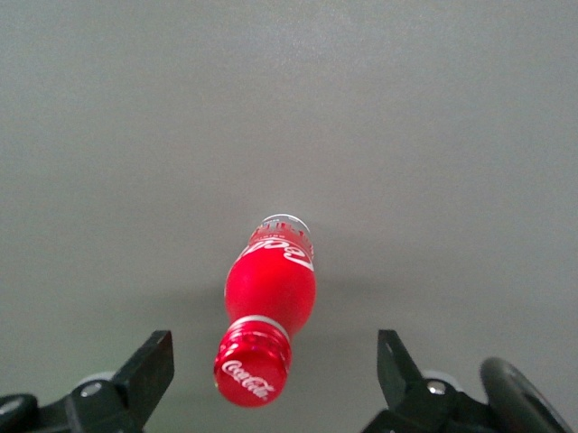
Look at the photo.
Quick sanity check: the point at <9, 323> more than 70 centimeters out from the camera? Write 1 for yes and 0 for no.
0
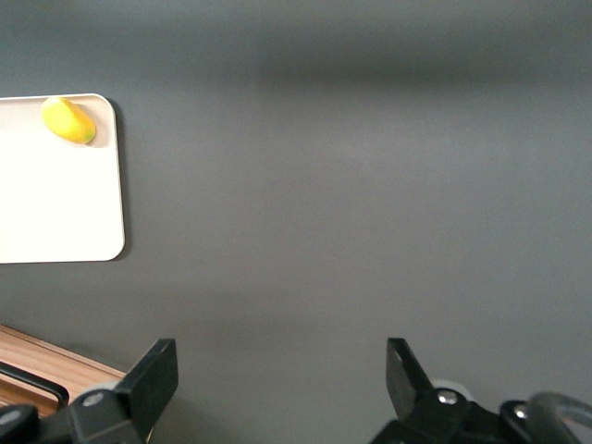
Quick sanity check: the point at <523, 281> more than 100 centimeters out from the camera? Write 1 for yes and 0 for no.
0
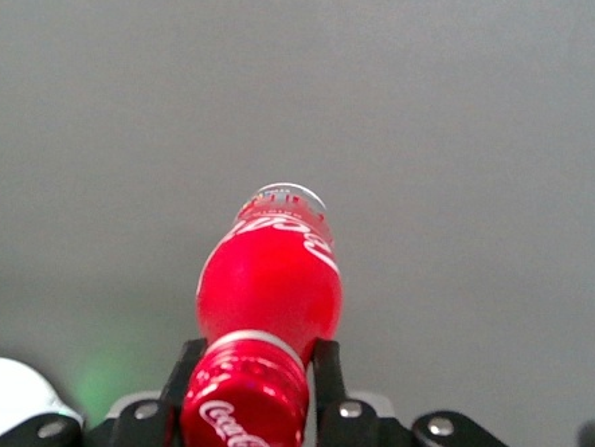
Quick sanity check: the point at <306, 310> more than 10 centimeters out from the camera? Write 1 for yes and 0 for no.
1
